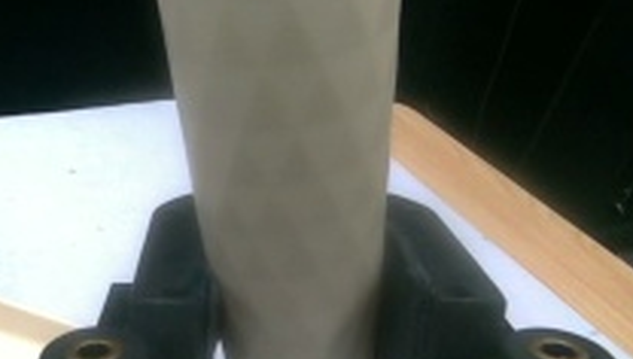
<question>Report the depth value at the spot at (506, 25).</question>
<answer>4.3ft.</answer>
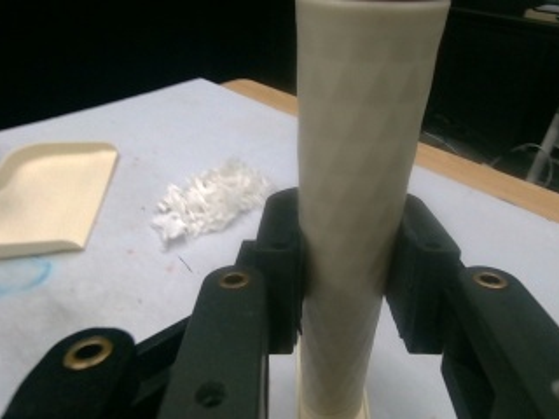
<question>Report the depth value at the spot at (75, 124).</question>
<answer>1.8ft.</answer>
